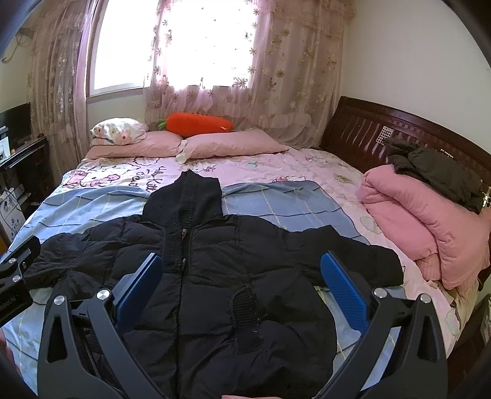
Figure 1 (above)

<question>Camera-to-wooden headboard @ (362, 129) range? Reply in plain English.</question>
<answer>120.3 cm or so.</answer>
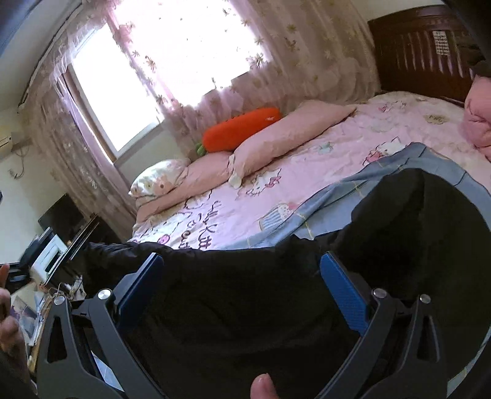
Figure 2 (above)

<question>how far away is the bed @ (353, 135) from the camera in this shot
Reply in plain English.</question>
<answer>Somewhere near 61.9 cm.</answer>
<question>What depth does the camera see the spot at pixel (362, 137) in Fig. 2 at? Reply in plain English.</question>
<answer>Approximately 57.3 cm.</answer>
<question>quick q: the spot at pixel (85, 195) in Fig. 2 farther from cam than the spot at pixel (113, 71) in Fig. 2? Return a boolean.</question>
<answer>True</answer>
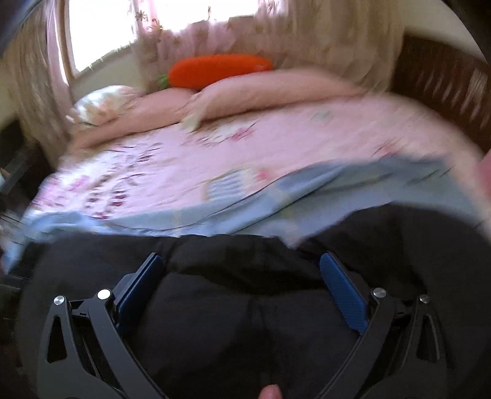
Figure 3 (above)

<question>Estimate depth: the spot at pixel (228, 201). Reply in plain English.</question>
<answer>Roughly 26.9 cm.</answer>
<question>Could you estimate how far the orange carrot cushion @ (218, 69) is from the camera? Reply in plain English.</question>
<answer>Close to 66.7 cm.</answer>
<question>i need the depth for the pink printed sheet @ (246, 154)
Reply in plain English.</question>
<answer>Somewhere near 36.6 cm.</answer>
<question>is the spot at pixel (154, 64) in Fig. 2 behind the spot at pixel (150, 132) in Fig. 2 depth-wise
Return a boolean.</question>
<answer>False</answer>
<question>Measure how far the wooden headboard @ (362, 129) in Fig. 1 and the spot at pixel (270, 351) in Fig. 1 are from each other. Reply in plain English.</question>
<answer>Approximately 155.3 cm.</answer>
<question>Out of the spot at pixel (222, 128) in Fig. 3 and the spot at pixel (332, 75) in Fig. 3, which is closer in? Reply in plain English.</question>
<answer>Looks like the spot at pixel (222, 128) in Fig. 3.</answer>
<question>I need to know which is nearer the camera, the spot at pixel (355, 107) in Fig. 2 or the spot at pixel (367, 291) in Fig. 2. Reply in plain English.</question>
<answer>That would be the spot at pixel (367, 291) in Fig. 2.</answer>
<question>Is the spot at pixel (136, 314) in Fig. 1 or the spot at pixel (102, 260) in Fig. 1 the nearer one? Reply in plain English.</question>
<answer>Pretty sure it's the spot at pixel (136, 314) in Fig. 1.</answer>
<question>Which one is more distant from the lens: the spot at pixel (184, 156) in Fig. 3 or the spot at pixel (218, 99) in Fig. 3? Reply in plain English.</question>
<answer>I think the spot at pixel (218, 99) in Fig. 3.</answer>
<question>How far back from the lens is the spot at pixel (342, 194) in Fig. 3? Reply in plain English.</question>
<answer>Maybe 24.7 cm.</answer>
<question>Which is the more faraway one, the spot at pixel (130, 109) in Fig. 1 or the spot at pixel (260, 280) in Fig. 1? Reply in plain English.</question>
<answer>It's the spot at pixel (130, 109) in Fig. 1.</answer>
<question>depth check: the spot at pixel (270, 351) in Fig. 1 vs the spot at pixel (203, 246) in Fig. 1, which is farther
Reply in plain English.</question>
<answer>The spot at pixel (203, 246) in Fig. 1 is the farther one.</answer>
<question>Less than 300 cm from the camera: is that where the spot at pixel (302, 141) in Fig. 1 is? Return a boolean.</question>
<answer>True</answer>
